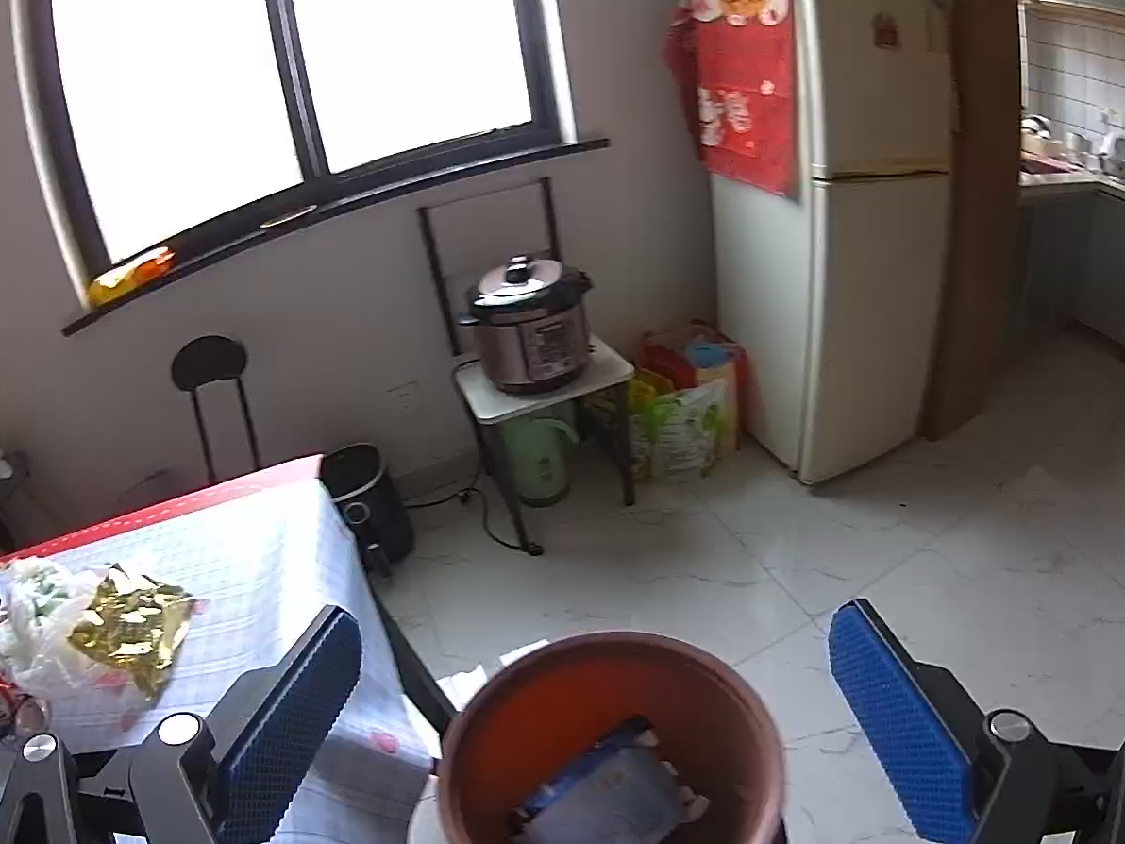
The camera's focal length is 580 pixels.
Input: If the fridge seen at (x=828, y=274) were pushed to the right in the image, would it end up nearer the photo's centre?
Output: No.
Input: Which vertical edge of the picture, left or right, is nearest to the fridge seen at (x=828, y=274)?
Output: Right.
